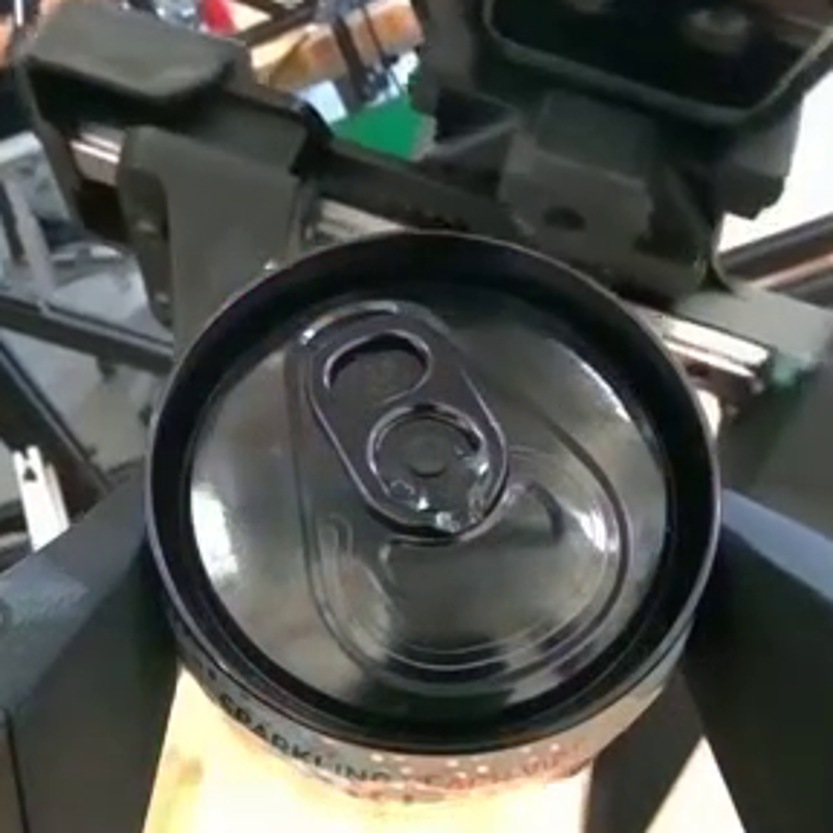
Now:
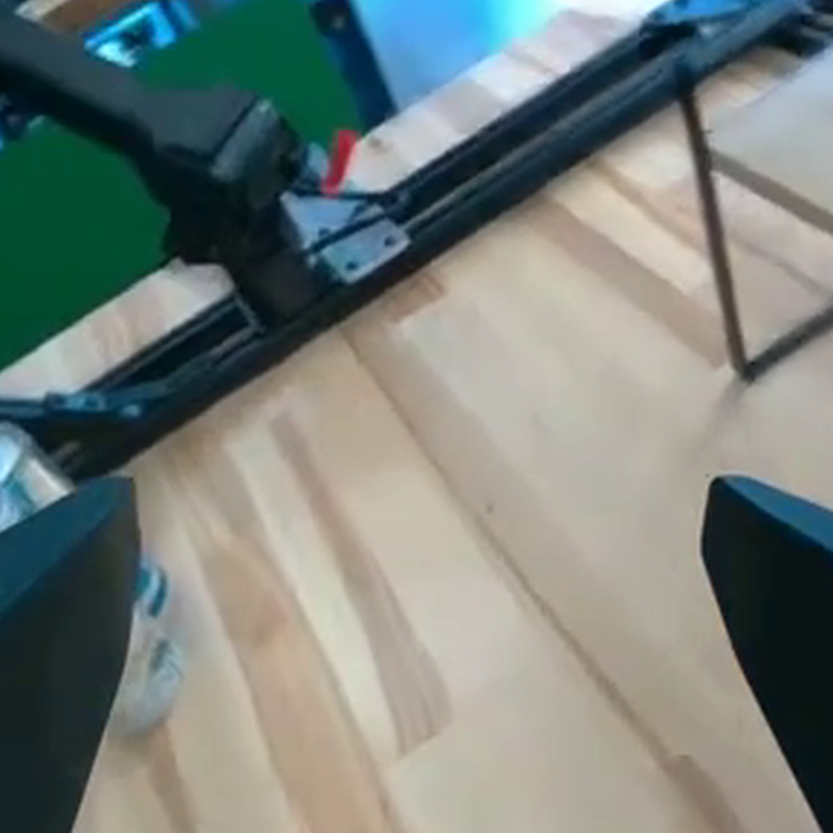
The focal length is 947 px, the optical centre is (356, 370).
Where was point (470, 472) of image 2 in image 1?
hidden
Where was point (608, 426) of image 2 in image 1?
out of view
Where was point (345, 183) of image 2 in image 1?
hidden
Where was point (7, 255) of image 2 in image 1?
hidden
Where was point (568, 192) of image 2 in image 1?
out of view
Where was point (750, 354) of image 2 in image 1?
out of view
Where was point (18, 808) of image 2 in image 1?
on the gripper
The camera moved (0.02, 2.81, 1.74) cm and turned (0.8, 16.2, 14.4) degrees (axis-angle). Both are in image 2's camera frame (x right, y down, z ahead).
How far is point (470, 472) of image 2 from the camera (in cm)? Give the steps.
Match in image 1: hidden, so can't triangulate
Depth by eye ~ 49.9 cm
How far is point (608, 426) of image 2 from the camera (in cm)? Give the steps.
Match in image 1: out of view, so can't triangulate
Depth by eye ~ 48.1 cm
